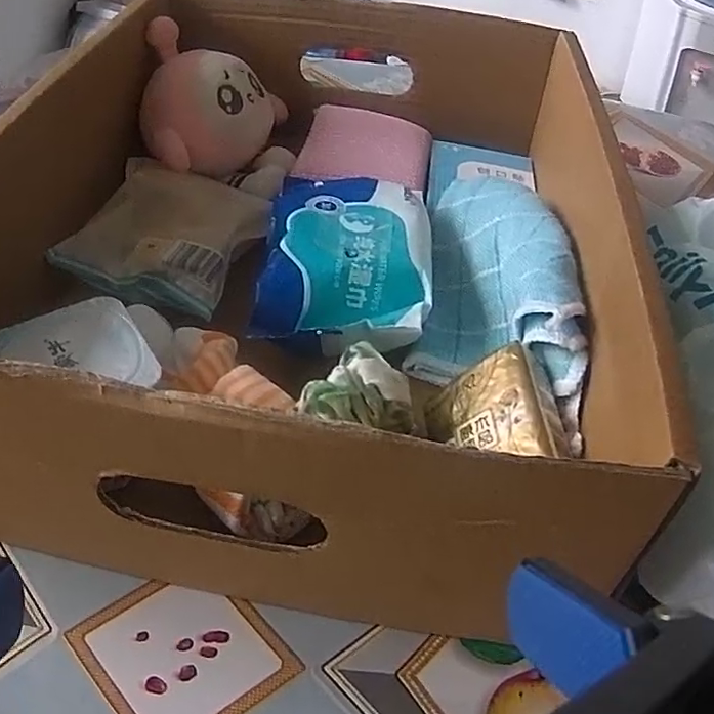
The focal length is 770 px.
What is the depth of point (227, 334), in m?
0.40
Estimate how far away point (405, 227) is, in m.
0.41
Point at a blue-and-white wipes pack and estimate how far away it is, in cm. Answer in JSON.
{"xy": [342, 265], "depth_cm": 38.5}
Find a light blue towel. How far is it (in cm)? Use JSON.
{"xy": [500, 260], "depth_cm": 38.0}
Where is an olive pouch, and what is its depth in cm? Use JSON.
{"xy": [156, 241], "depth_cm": 42.3}
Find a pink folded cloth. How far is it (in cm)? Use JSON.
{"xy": [362, 149], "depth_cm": 50.0}
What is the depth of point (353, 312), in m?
0.38
